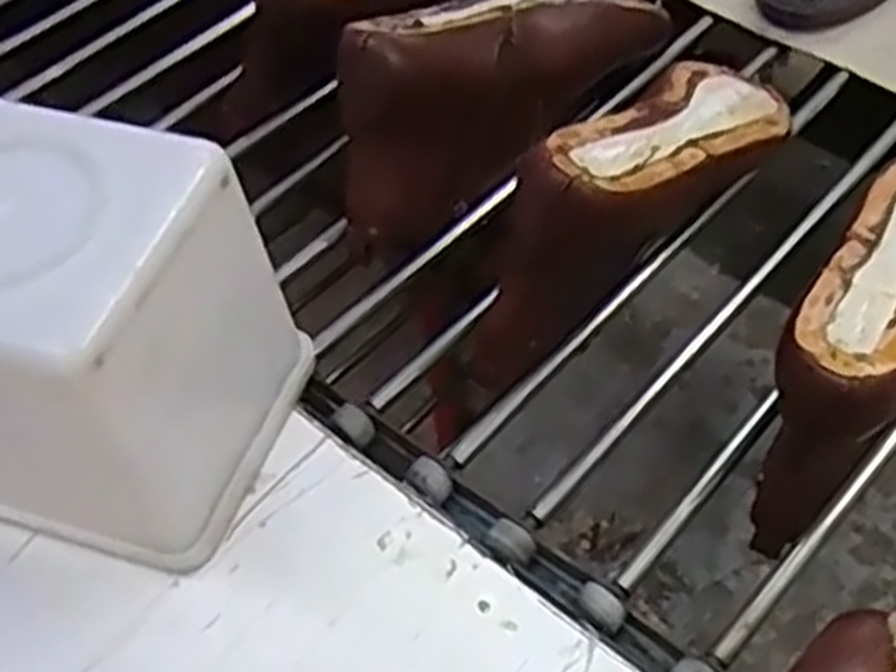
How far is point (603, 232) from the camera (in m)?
0.59
